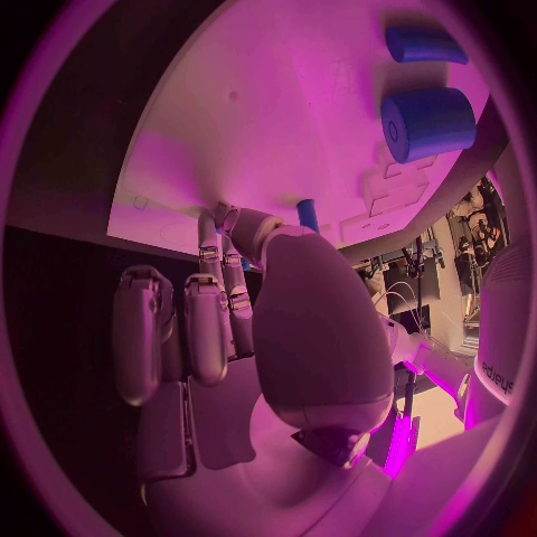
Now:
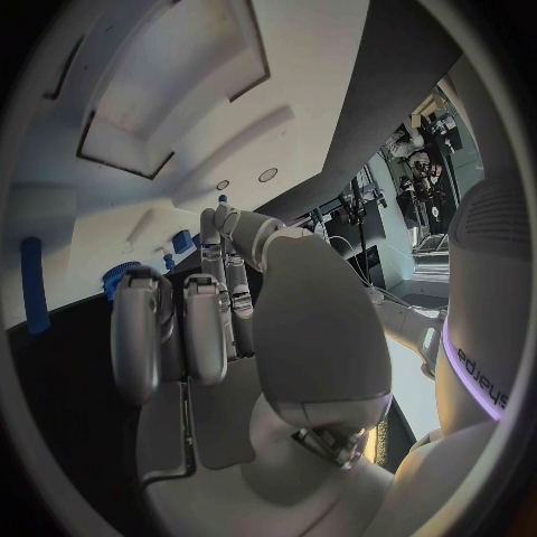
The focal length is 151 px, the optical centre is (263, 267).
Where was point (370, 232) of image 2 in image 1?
[426, 290]
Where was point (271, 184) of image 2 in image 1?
[379, 231]
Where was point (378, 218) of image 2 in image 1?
[435, 277]
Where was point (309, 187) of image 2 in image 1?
[390, 237]
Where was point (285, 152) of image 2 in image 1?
[396, 217]
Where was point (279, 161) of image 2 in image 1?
[391, 221]
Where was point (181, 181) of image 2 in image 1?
[354, 217]
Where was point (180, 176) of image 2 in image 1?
[357, 214]
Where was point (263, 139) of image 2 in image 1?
[394, 211]
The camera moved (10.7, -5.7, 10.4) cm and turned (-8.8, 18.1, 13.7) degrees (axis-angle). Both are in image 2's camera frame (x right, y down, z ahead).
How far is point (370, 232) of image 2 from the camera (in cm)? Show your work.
In image 1: (426, 290)
Lens distortion: too large to triangulate
Depth ≈ 119.2 cm
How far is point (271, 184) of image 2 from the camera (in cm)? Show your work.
In image 1: (379, 231)
Lens distortion: too large to triangulate
Depth ≈ 17.2 cm
